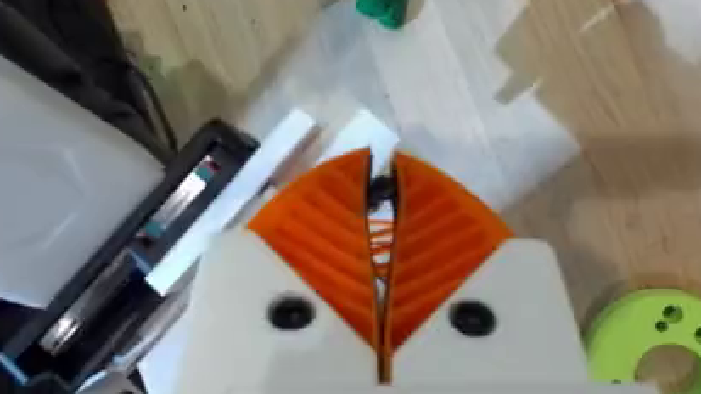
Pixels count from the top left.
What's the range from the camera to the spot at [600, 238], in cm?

35.4

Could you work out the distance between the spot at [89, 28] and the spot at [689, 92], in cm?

36.2

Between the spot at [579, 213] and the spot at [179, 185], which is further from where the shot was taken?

spot at [579, 213]

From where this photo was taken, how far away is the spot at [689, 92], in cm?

33.9

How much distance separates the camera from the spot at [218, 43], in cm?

39.0

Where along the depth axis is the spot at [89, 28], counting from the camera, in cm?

39.0

